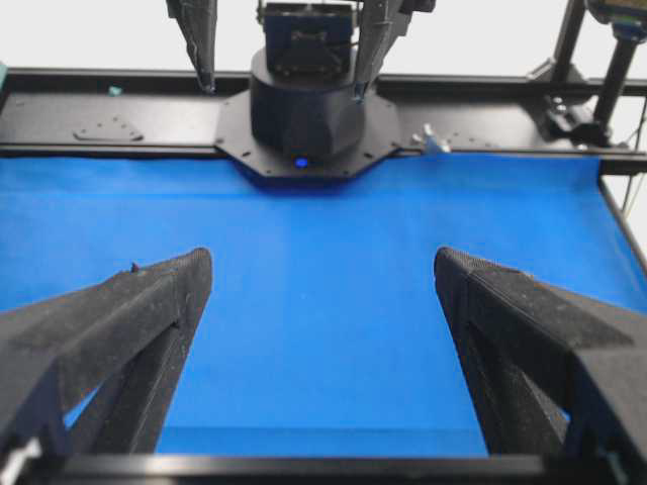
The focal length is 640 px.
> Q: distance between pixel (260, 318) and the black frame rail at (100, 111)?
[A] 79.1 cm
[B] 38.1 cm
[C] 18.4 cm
B
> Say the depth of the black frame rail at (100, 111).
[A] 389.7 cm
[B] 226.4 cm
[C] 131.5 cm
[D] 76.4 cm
D
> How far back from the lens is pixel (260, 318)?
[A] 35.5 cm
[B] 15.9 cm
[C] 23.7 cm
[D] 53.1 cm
D
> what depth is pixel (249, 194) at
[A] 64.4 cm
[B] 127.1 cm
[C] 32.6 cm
A
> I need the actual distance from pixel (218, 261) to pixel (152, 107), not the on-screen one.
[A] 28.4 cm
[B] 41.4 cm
A
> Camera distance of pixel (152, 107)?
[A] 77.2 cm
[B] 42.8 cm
A
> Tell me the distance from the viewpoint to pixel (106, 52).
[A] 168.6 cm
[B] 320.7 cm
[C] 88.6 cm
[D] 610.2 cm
C
